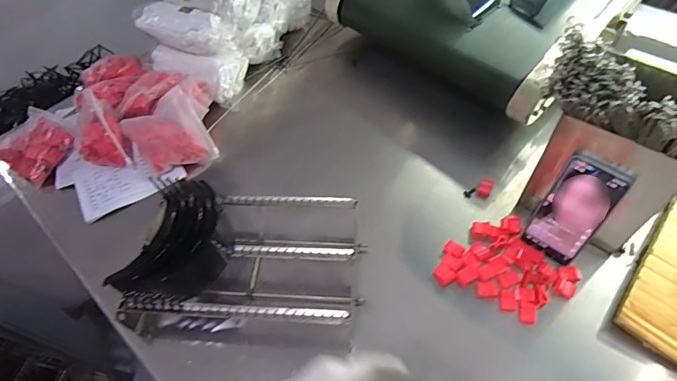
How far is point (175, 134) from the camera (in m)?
0.697
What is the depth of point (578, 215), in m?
0.551
